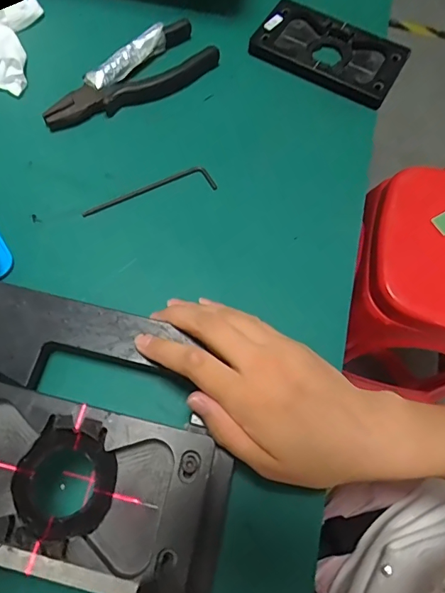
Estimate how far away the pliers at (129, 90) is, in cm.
36.8
